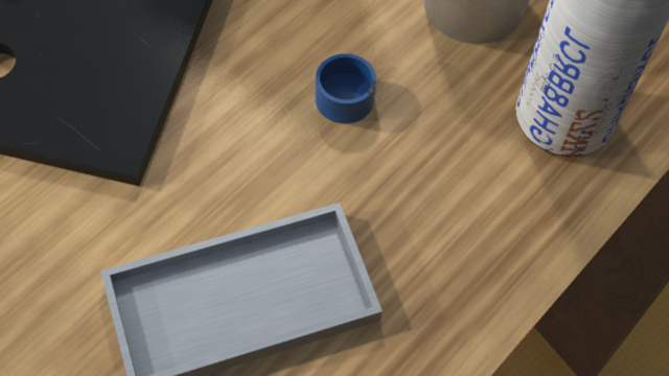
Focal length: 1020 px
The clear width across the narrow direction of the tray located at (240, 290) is 0.054 meters.
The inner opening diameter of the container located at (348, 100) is 0.028 meters.
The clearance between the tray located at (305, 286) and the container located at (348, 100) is 0.055 meters.
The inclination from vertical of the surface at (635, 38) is 0 degrees.
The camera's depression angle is 60 degrees.
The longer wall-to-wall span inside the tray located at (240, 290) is 0.113 meters.
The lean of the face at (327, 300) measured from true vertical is 90 degrees.
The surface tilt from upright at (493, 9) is 3 degrees.
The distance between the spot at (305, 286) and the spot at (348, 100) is 0.102 meters.
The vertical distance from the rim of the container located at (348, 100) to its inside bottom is 0.014 meters.
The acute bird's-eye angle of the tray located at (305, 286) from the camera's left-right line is 19 degrees.
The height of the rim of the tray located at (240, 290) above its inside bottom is 0.008 meters.
